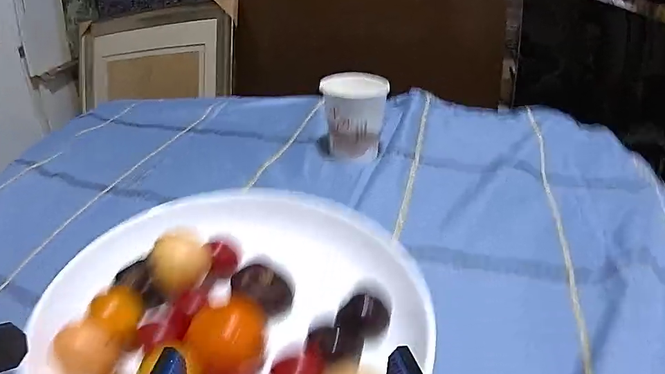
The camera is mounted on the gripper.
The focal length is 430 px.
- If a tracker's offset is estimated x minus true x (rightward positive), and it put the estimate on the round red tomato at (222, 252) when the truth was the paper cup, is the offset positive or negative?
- Negative.
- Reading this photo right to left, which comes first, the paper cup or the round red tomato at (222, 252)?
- The paper cup.
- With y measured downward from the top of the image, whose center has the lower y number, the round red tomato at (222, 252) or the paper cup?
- The paper cup.
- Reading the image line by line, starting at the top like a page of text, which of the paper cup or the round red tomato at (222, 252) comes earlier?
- The paper cup.
